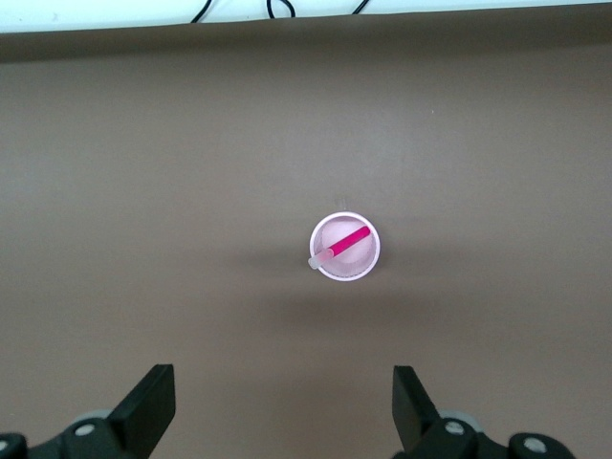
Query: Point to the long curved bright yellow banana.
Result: I don't see the long curved bright yellow banana anywhere in the frame.
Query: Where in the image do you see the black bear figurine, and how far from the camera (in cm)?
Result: The camera can't see the black bear figurine from here.
